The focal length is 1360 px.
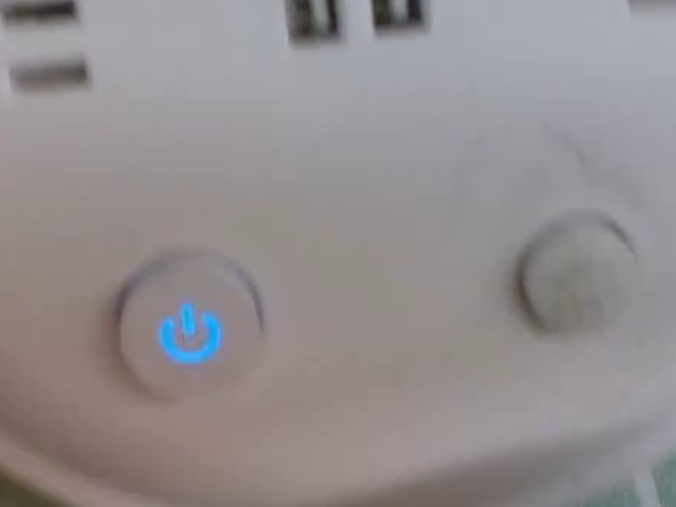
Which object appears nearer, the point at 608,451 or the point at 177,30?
the point at 177,30

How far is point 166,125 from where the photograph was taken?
0.455 feet

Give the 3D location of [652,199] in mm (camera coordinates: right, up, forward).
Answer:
(34, 6, 146)

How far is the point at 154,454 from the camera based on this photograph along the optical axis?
15.1 centimetres

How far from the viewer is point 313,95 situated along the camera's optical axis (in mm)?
139

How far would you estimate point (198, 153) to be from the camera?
140 mm

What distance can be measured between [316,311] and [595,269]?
3.0 cm

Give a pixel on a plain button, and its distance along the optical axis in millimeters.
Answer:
(577, 272), 147 millimeters

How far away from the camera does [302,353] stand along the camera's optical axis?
0.484ft

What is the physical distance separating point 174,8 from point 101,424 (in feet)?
0.151

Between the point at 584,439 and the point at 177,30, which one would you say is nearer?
the point at 177,30

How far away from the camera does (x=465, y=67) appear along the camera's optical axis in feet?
0.460

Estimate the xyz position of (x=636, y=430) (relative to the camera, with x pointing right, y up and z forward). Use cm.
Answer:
(3.4, -2.0, 15.7)

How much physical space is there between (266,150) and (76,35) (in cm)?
2.2

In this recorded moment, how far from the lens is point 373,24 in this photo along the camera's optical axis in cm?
13.8

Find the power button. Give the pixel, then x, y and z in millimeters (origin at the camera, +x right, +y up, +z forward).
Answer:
(189, 335), at (-16, -9, 143)

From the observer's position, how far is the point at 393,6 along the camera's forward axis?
13.8 centimetres
